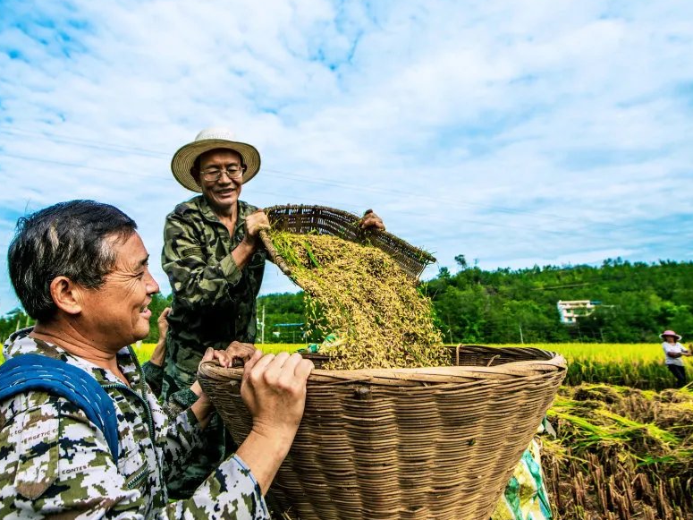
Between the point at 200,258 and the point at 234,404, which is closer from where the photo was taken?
the point at 234,404

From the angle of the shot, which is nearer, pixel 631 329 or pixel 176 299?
pixel 176 299

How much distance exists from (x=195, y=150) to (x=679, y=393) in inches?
249

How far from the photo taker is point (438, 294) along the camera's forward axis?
109 inches

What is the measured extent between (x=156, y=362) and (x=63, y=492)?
7.69ft

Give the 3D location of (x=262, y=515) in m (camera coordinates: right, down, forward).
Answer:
(-0.18, 0.52, 1.02)

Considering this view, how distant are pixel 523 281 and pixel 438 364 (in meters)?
25.7

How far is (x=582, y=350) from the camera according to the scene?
1417cm

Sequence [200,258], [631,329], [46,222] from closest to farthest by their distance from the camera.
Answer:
[46,222] < [200,258] < [631,329]

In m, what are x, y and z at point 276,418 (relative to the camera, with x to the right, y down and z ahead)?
(-0.16, 0.35, 1.10)

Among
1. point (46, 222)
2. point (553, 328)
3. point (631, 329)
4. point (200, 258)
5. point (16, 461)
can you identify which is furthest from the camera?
point (631, 329)

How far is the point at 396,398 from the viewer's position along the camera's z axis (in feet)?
3.59

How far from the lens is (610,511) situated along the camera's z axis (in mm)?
3439

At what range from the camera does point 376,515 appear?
126 centimetres

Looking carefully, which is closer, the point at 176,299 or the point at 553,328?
the point at 176,299

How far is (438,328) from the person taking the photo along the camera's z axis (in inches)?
98.1

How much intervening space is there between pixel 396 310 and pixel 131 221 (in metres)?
1.31

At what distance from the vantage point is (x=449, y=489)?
128 cm

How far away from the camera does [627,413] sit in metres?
5.53

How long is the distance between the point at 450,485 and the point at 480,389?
298mm

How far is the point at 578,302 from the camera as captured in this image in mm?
35146

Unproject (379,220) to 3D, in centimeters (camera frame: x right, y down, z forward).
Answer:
(18, -23, 284)

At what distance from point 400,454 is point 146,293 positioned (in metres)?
0.78
